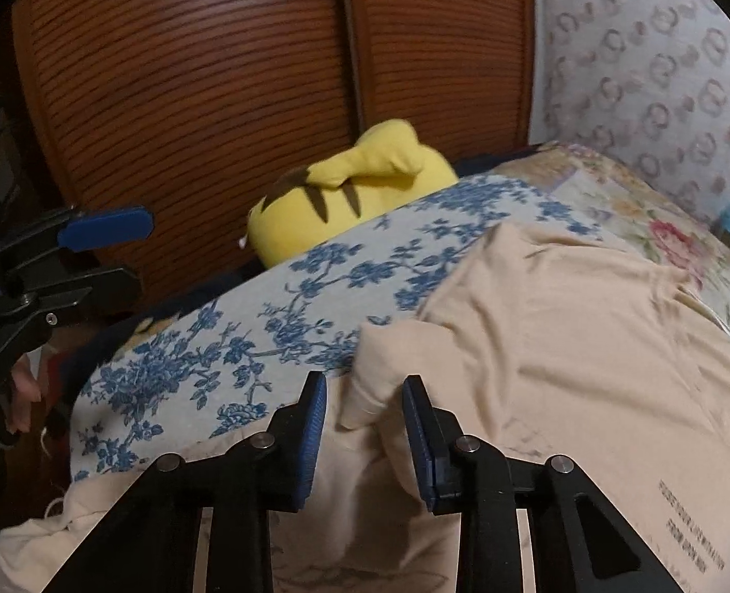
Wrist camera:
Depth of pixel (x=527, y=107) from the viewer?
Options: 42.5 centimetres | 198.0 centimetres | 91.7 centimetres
91.7 centimetres
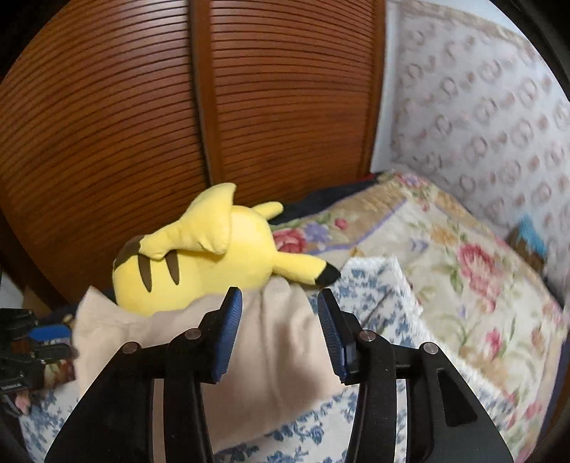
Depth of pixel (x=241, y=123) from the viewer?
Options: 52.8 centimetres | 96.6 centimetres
52.8 centimetres
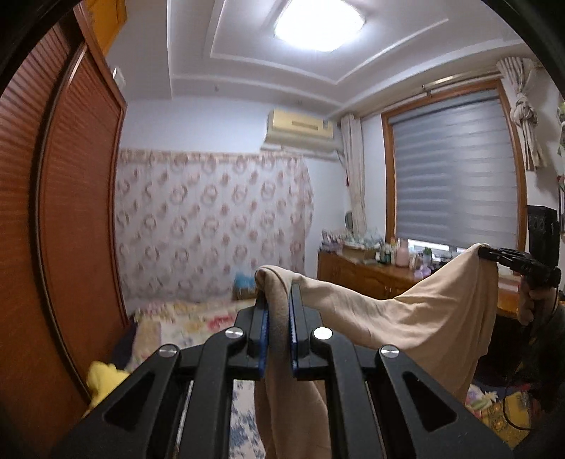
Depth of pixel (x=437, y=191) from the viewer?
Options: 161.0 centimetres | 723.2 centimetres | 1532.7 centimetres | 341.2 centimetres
161.0 centimetres
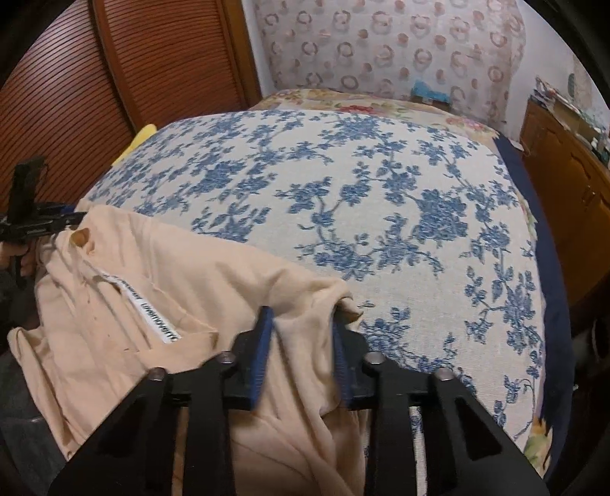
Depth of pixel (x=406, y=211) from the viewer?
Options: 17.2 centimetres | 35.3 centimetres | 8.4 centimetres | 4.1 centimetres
17.2 centimetres
